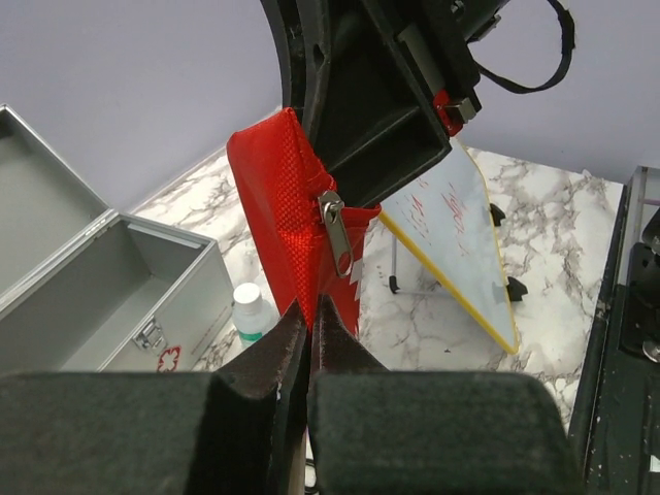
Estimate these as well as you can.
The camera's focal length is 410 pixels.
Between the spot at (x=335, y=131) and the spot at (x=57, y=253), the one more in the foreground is the spot at (x=335, y=131).
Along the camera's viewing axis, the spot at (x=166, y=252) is 51.7 centimetres out.
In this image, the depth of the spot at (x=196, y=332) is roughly 47.0 centimetres.
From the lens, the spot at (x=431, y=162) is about 17.1 centimetres away.
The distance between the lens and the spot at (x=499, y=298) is 47.2 centimetres.
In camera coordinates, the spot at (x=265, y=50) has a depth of 88.1 centimetres.
